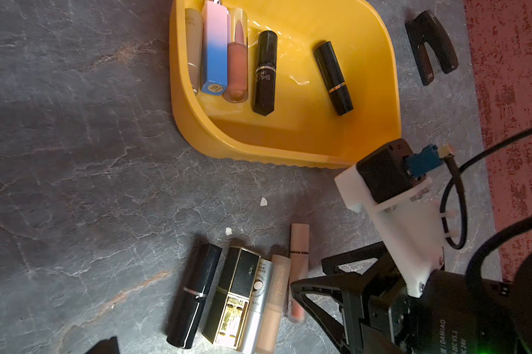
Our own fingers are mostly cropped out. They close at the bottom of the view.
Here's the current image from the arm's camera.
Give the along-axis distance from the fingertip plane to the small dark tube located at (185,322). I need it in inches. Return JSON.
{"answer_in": 3.1}
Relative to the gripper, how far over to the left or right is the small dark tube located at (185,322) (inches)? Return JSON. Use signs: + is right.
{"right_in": -1.8}
